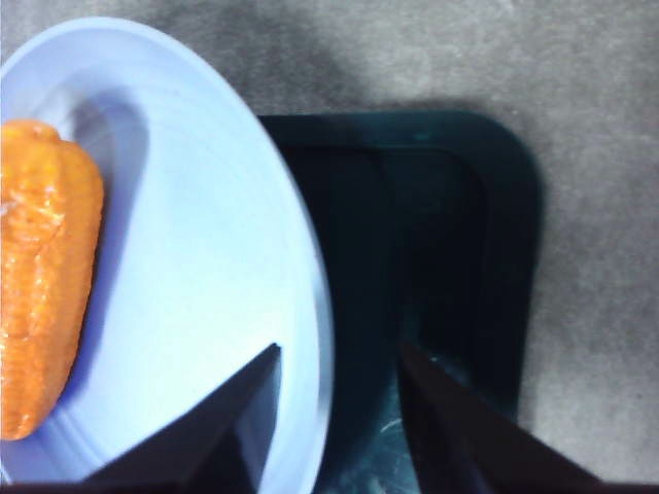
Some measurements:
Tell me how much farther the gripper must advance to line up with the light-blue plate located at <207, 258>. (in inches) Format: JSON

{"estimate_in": 1.8}

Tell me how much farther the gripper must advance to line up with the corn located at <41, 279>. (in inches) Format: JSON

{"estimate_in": 1.8}

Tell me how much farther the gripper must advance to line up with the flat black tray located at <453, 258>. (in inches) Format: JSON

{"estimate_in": 0.4}

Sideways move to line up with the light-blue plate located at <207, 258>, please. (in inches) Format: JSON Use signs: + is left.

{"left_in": 1.8}

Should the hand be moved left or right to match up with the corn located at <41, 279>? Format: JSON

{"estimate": "left"}

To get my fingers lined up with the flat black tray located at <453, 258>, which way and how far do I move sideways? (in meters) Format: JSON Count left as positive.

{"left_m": -0.030}

